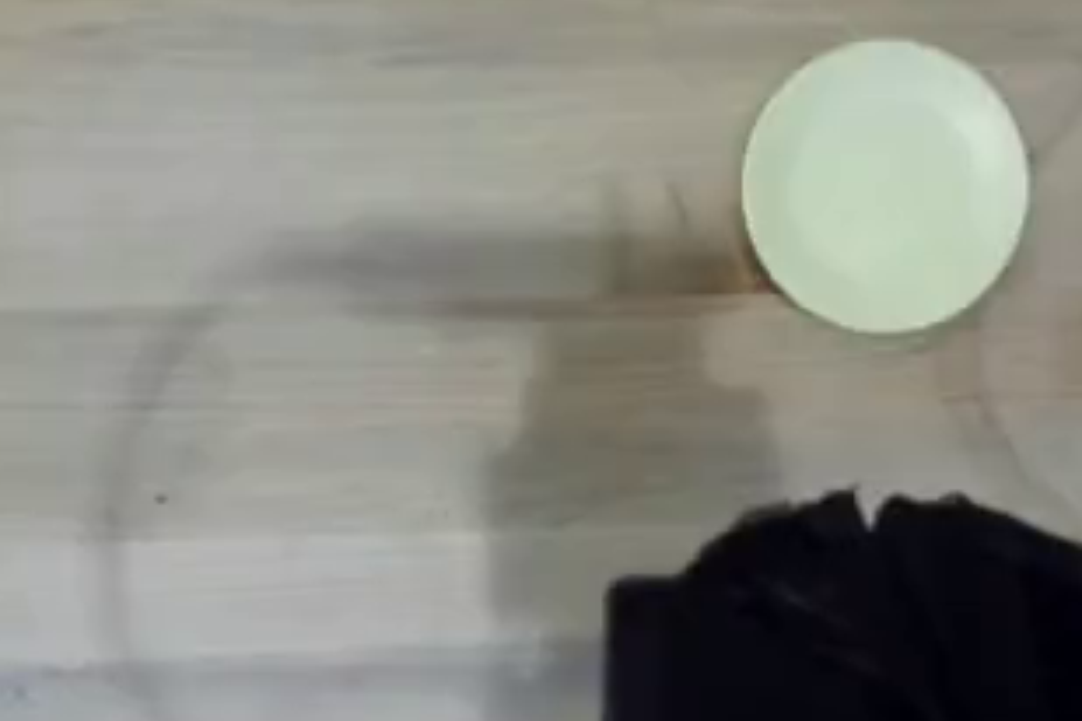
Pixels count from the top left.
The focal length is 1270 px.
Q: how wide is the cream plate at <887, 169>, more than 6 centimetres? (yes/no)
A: yes
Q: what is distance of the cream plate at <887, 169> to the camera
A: 0.507 metres
